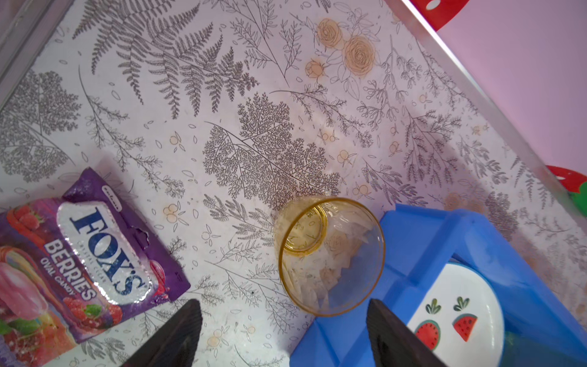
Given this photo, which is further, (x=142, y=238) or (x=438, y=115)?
(x=438, y=115)

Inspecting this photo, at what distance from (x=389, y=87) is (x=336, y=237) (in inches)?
7.12

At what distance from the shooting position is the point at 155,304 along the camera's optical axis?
0.627 ft

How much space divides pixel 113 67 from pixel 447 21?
373 mm

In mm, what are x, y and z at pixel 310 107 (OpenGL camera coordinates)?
(18, 79, -234)

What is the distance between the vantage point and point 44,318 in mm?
164

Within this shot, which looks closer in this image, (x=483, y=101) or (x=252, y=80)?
(x=252, y=80)

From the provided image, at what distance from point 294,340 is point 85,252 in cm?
23.1

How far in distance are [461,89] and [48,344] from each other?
51.5 centimetres

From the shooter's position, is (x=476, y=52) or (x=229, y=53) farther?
(x=476, y=52)

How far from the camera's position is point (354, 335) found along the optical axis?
0.600ft

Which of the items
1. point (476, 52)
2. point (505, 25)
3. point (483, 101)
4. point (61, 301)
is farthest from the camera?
point (483, 101)

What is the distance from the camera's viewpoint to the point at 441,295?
25.1cm

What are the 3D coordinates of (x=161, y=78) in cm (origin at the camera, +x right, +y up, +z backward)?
(-12.6, 9.2, -19.5)

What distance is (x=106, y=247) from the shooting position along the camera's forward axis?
16.5 centimetres

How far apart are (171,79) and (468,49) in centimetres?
36.0

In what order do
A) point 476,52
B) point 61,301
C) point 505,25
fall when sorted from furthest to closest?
point 476,52 > point 505,25 > point 61,301

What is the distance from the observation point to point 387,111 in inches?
10.20

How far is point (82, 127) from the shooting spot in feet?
0.59

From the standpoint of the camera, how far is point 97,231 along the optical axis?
16.2cm

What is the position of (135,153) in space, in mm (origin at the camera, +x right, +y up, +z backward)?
(-151, 27, -192)

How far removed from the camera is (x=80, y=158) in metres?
0.18

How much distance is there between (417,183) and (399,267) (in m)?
0.13
